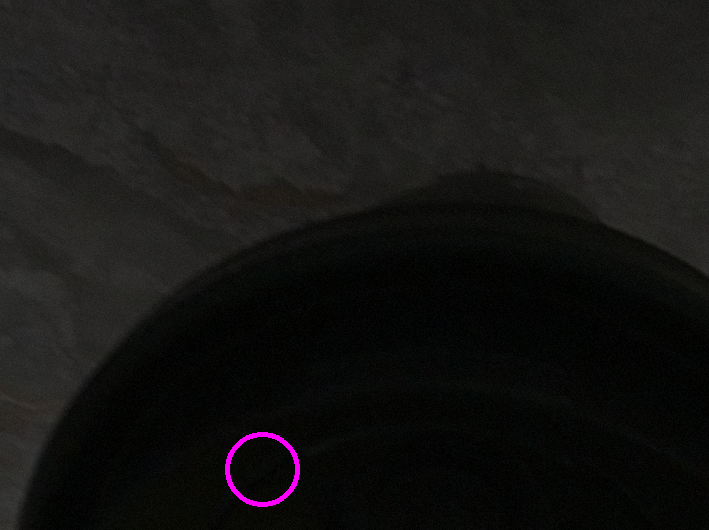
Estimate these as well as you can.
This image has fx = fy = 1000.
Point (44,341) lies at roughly 21.4cm from the camera.
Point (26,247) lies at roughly 20.9cm from the camera.
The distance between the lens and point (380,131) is 19.4cm.
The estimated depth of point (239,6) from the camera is 19.2cm.
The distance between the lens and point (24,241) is 20.9cm.
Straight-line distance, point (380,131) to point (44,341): 8.4cm.
